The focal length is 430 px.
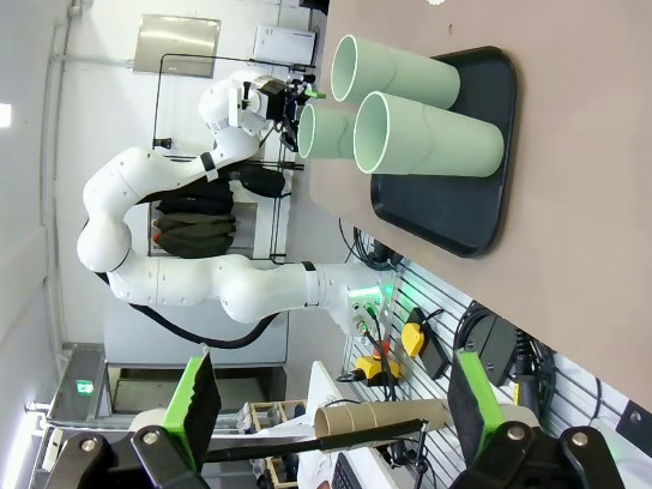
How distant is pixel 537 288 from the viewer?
1.381 ft

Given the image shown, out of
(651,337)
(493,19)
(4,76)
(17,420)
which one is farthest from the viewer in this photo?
(17,420)

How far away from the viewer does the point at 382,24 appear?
0.763m

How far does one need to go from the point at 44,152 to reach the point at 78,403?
2.594 metres

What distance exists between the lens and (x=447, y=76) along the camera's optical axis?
0.538 meters

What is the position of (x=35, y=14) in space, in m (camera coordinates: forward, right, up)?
(2.835, -2.550, 2.019)

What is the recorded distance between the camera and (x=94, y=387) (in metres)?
4.165

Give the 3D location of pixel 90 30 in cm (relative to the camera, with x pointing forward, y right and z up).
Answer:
(364.1, -241.5, 219.9)

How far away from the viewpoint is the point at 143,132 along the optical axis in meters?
4.023

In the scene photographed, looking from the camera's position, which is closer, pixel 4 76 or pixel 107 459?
pixel 107 459

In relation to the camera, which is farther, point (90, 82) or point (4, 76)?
point (90, 82)

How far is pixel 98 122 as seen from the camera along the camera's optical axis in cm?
389.3

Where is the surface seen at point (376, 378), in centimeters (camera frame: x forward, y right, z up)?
(94.8, 11.5, -30.1)

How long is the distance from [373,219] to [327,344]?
109.72 inches

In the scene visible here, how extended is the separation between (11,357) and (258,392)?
278.9 centimetres

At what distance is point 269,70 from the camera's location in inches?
160.60

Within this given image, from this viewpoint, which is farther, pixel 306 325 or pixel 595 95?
pixel 306 325

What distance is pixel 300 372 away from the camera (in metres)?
4.113

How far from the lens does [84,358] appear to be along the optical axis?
4447mm

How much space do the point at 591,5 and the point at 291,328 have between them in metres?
4.327

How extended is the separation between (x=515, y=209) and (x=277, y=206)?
160.30 inches

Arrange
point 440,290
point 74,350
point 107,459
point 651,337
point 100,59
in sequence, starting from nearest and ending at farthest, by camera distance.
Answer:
point 107,459
point 651,337
point 440,290
point 100,59
point 74,350

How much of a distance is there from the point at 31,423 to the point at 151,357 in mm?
1469
